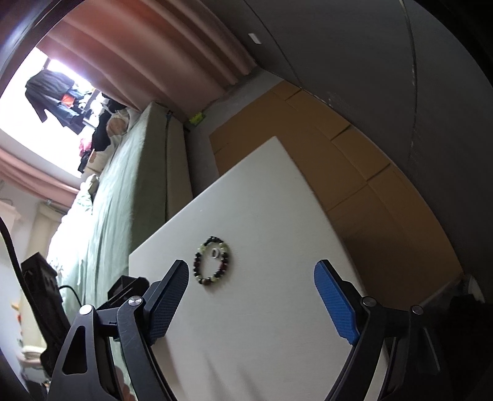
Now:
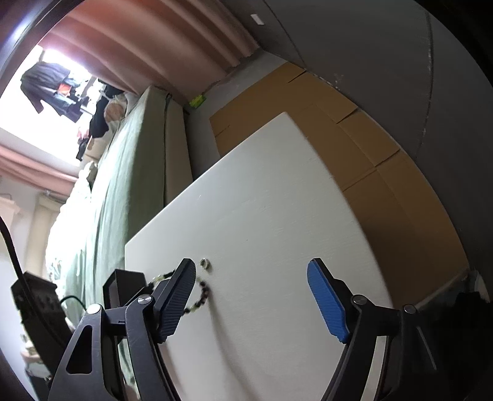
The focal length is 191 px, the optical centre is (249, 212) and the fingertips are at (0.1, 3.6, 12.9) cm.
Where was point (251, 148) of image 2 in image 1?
[246, 169]
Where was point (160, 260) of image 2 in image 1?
[164, 268]
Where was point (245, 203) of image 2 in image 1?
[242, 216]
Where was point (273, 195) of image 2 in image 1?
[265, 209]
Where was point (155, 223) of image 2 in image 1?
[158, 236]
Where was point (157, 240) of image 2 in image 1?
[160, 251]
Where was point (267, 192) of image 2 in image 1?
[260, 207]
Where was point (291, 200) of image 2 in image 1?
[280, 213]
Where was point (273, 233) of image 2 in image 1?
[265, 242]
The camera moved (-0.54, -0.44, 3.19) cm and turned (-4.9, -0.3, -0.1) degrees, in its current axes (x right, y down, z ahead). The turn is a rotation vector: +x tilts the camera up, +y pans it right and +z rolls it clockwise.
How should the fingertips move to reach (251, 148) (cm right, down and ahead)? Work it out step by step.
In image 1: (246, 169)
Lens distortion: small
Corrected for the turn = (246, 169) rotated by (4.9, 0.3, 0.1) degrees = (247, 151)
Shift in x = 247 − 251 = -4 px, too small to triangulate
Depth by eye ≈ 21.9 cm
Right of the camera ≈ 0.3 cm
Down from the camera ≈ -7.6 cm
From the fingertips = (right, down, depth) − fingertips = (0.3, -7.6, 21.9) − (0.1, 3.6, 12.9) = (0.2, -11.2, 9.0) cm
If I closed now, would that point be between the fingertips? no
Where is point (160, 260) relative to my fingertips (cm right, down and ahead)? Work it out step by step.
In image 1: (164, 268)
Lens distortion: too large to triangulate
Depth by eye ≈ 27.0 cm
Right of the camera ≈ -14.0 cm
Down from the camera ≈ 7.6 cm
From the fingertips = (right, down, depth) − fingertips = (-14.0, 7.6, 27.0) − (0.1, 3.6, 12.9) = (-14.1, 4.0, 14.1) cm
If I closed now, would that point be between the fingertips? no
